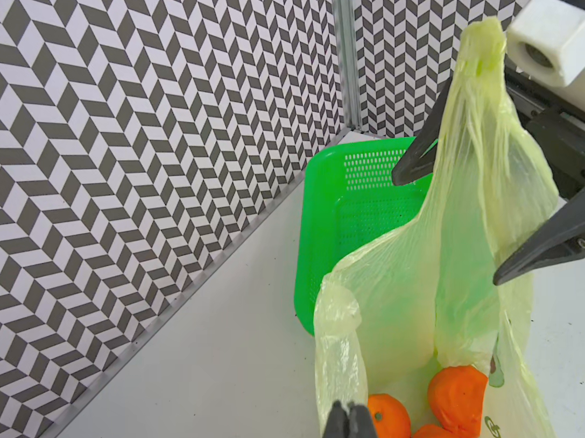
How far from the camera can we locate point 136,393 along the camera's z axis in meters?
0.530

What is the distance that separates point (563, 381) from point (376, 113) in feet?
2.029

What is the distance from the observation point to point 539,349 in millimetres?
444

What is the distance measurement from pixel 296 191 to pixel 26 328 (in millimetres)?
459

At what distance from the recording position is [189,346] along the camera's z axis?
0.557 metres

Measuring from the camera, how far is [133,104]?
0.482m

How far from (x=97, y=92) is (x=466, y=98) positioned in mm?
427

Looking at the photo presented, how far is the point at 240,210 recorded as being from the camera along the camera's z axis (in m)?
0.695

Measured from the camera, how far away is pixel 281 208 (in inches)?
28.12

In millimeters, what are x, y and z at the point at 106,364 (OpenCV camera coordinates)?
(-274, 204, 578)

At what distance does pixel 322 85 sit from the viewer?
77.0 cm

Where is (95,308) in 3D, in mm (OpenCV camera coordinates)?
(-270, 117, 538)

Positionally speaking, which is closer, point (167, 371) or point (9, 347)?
point (9, 347)

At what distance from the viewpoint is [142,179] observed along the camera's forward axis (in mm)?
526

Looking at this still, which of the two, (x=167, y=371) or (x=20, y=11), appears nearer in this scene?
(x=20, y=11)

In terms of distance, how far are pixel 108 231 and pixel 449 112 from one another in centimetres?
47.3

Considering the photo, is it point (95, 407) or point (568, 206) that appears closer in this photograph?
point (568, 206)

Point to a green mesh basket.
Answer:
(343,211)
